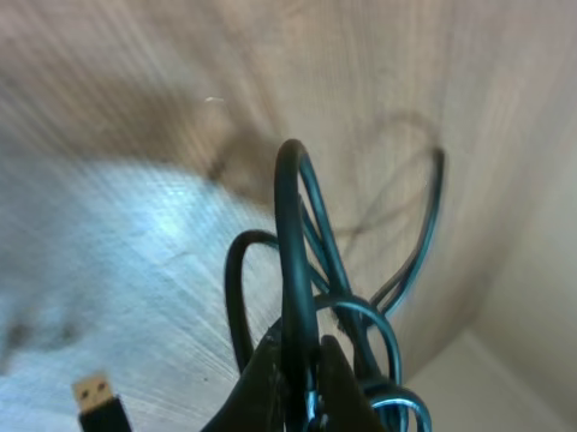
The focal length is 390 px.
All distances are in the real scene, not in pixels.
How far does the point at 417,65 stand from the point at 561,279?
0.53 metres

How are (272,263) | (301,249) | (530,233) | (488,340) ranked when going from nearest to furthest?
(301,249) → (272,263) → (530,233) → (488,340)

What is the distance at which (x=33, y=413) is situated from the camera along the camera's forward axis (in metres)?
0.17

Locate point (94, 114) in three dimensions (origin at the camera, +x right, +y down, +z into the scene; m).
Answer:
(-0.051, -0.027, 0.105)

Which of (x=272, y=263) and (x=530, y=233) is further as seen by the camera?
(x=530, y=233)

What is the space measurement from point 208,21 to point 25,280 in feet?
0.32

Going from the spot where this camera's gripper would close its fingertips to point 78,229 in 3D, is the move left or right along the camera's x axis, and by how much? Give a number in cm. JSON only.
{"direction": "left", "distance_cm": 6.8}

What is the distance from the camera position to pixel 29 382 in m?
0.15

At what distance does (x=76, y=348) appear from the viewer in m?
0.16

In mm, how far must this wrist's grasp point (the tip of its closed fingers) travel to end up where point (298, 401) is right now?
12

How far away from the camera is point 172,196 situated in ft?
0.45

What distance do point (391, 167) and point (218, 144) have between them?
0.11m

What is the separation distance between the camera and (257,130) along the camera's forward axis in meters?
0.14

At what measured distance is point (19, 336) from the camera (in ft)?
0.45

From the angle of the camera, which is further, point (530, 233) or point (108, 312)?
point (530, 233)

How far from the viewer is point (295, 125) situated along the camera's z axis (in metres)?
0.15

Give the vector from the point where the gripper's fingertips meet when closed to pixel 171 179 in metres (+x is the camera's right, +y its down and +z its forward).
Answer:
(-0.042, -0.046, 0.037)

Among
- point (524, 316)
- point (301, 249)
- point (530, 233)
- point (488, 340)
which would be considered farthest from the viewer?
point (488, 340)

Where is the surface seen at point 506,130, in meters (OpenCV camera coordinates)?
(0.160, -0.063, 0.278)

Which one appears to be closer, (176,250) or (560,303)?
(176,250)

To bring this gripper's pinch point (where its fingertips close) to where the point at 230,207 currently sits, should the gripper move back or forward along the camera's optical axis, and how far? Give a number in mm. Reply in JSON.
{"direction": "forward", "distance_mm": 63}

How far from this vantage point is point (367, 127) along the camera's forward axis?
0.585 ft

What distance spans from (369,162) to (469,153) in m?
0.11

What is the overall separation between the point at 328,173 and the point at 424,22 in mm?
75

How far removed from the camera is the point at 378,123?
0.595 ft

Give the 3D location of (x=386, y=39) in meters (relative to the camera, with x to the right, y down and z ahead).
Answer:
(0.038, -0.069, 0.150)

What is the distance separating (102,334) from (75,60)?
0.365 feet
